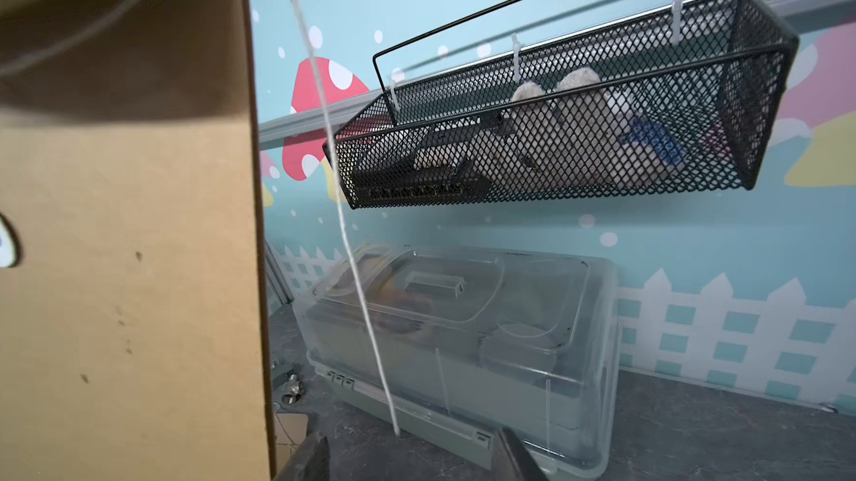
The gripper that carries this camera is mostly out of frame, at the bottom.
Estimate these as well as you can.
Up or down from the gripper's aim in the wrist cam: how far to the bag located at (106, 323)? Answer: 1.2 cm up.
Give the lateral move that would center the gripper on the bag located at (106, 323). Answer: 12.7 cm left.
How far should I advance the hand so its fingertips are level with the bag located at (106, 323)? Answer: 4.7 cm.
